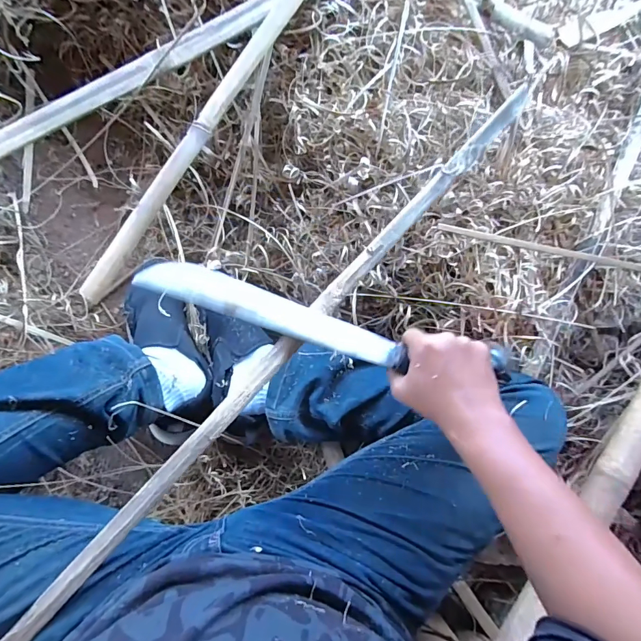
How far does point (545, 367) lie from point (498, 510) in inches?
13.26

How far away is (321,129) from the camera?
0.54 meters

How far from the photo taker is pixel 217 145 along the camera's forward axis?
62.2cm

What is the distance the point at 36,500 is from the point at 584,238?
0.76m

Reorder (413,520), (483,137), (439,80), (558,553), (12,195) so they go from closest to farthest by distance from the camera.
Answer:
1. (558,553)
2. (413,520)
3. (483,137)
4. (439,80)
5. (12,195)

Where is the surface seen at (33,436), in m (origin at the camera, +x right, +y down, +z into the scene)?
(-0.307, 0.124, 0.427)

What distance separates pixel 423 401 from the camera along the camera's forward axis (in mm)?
387

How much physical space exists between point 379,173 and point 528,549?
44.5cm

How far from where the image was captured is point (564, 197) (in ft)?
1.89

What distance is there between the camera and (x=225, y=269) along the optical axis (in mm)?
582

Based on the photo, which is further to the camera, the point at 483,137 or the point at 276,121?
the point at 276,121

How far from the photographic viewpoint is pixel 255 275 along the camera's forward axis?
1.959 feet

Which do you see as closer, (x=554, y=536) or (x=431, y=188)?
(x=554, y=536)

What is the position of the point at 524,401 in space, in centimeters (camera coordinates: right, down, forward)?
(24.6, 9.7, 48.7)

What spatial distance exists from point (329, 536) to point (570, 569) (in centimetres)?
22.5

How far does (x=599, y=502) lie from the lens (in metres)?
0.48

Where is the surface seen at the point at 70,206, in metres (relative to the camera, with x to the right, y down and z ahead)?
(-0.384, -0.175, 0.616)

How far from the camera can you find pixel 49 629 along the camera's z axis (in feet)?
1.15

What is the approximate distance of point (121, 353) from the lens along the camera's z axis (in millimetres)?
506

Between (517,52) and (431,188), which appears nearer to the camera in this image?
(431,188)

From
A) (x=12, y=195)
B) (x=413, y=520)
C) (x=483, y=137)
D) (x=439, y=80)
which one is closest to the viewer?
(x=413, y=520)

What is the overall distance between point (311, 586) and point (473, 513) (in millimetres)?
208

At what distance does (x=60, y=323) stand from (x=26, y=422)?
8.59 inches
